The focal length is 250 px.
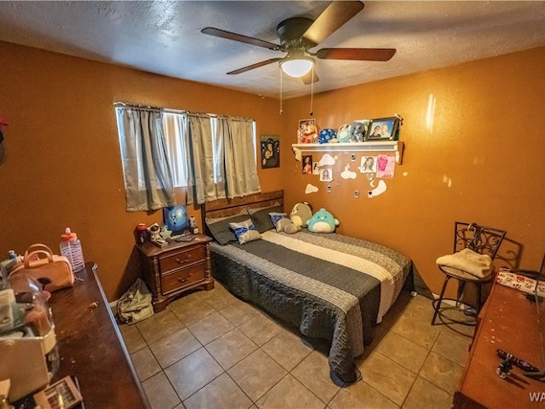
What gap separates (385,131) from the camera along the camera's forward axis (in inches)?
106

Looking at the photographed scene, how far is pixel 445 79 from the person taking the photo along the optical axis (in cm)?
231

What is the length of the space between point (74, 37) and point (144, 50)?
1.38 feet

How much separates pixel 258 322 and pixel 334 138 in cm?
230

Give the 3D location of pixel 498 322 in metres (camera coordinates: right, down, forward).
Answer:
(1.29, 0.67, 1.41)

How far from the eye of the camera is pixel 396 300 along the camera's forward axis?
2.57 metres

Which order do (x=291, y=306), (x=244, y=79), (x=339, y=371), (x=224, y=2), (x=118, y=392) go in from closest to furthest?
(x=118, y=392) < (x=224, y=2) < (x=339, y=371) < (x=291, y=306) < (x=244, y=79)

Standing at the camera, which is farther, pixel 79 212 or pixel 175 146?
pixel 175 146

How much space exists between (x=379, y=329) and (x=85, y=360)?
2.15 m

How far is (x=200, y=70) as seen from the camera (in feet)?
7.88

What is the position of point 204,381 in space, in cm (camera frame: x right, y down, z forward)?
(-47, 123, 176)

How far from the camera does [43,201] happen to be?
2.09m

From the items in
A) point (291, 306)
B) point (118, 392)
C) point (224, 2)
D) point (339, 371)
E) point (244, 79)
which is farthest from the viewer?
point (244, 79)

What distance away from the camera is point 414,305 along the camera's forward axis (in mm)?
2560

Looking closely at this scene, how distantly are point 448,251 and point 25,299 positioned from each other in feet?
10.2

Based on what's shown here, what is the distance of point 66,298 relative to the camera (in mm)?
1438

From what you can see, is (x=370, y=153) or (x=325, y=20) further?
(x=370, y=153)

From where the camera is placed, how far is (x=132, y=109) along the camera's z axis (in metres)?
2.42

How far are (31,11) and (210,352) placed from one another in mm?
2465

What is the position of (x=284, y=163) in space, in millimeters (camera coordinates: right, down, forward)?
(195, -634, 3882)

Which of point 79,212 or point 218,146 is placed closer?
point 79,212

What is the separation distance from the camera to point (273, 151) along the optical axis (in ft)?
12.3

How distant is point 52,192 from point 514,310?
3439 mm
